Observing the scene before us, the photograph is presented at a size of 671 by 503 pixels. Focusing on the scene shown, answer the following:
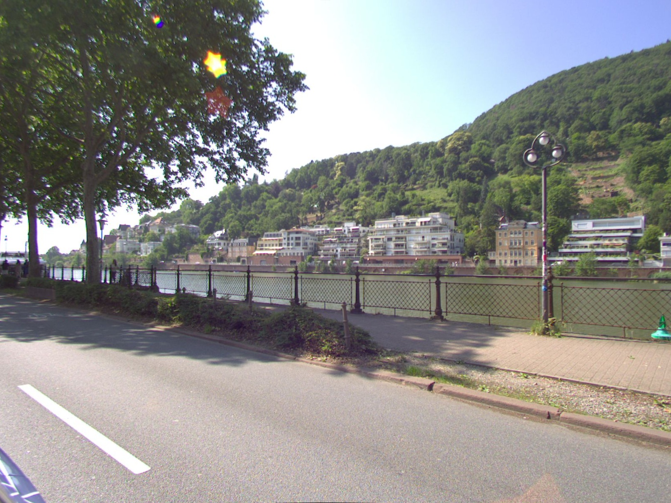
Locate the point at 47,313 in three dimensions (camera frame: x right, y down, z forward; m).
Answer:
(-8.87, 1.87, 12.75)

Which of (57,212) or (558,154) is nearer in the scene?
(558,154)

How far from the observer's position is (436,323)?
32.3 ft

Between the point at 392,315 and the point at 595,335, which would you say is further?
the point at 392,315

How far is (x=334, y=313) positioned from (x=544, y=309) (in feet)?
18.4

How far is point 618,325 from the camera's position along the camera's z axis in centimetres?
788

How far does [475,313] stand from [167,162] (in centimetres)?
2300

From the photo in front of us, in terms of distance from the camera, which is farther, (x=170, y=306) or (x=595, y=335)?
(x=170, y=306)

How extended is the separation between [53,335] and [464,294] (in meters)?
8.93

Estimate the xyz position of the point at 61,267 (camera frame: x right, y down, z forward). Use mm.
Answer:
(-22322, 1259, 33625)

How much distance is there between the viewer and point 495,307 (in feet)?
30.7

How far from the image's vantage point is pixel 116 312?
12524mm

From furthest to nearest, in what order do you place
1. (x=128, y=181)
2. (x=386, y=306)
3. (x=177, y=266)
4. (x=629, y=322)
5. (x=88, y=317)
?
(x=128, y=181), (x=177, y=266), (x=88, y=317), (x=386, y=306), (x=629, y=322)

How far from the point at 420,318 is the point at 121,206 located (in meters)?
34.0

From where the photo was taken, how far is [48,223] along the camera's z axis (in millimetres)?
50093

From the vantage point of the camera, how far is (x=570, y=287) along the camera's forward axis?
8.30 metres

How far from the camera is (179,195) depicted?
29.6 metres

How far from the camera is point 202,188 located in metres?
24.5

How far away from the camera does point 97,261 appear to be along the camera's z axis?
64.4 feet

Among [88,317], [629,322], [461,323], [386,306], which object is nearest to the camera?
[629,322]

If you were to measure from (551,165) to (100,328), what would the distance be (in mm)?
10593

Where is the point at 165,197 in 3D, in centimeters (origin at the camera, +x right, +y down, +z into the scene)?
(-1208, -373, 2948)

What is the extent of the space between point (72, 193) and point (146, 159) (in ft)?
47.7
